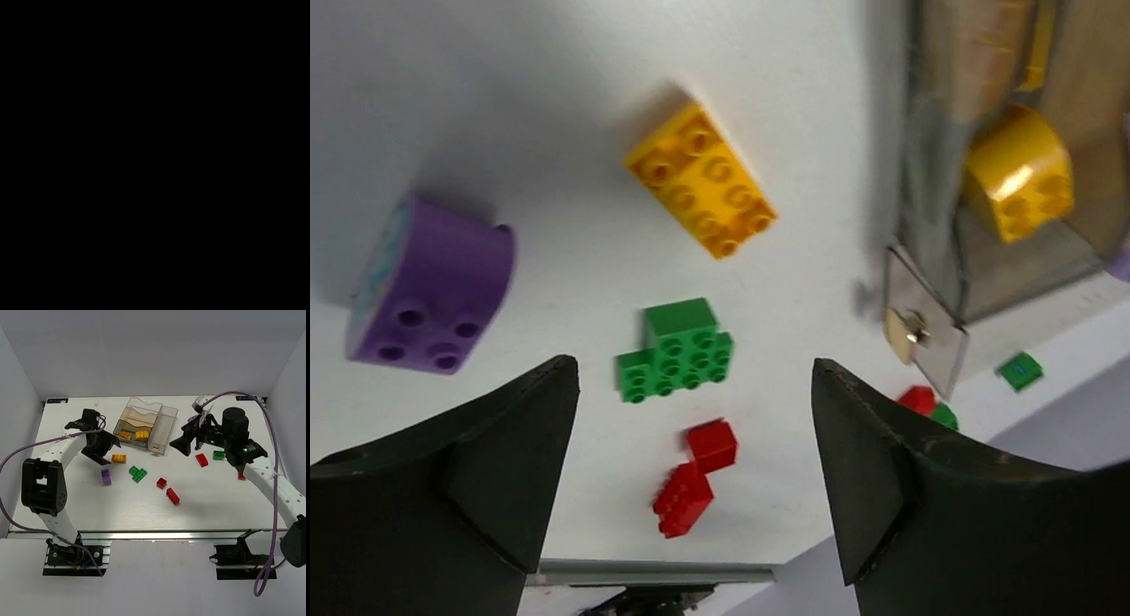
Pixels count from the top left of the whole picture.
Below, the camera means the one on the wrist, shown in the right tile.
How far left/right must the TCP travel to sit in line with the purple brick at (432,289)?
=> About 7.6 centimeters left, I think.
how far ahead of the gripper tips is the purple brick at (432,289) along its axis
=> Estimated 1.5 centimeters.
